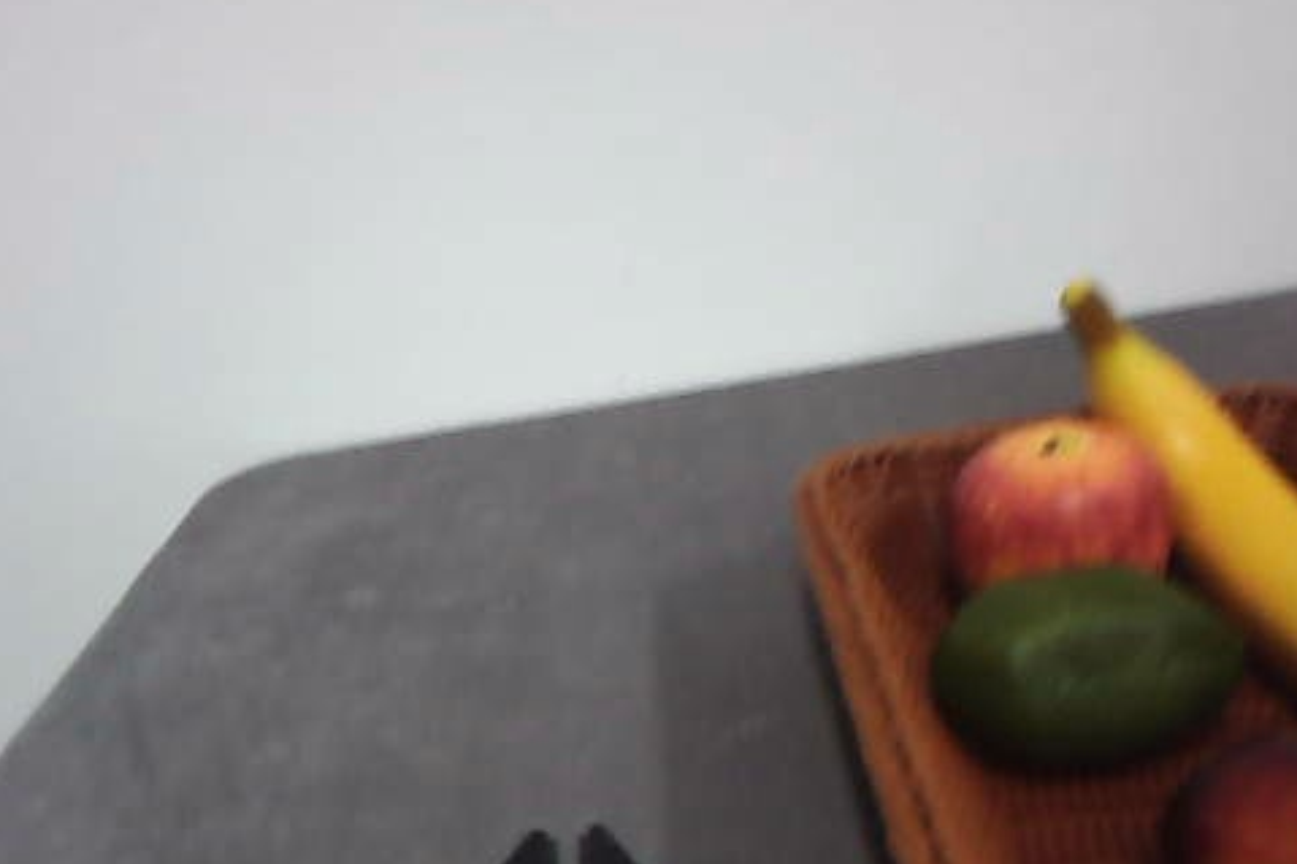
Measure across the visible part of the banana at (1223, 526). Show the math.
Actual span ≈ 4.1 cm
Edges: (1192, 559), (1279, 469)
Apparent span = √((1279 - 1192)² + (559 - 469)²) = 125 px
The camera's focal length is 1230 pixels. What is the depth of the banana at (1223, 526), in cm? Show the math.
Depth = focal length × actual span / apparent span = 1230 × 4.1 / 125 = 40.3 cm
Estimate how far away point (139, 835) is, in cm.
43.4
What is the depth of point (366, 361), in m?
0.74
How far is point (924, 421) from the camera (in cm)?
63.3
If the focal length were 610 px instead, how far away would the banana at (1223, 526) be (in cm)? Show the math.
Depth = focal length × actual span / apparent span = 610 × 4.1 / 125 = 20.0 cm
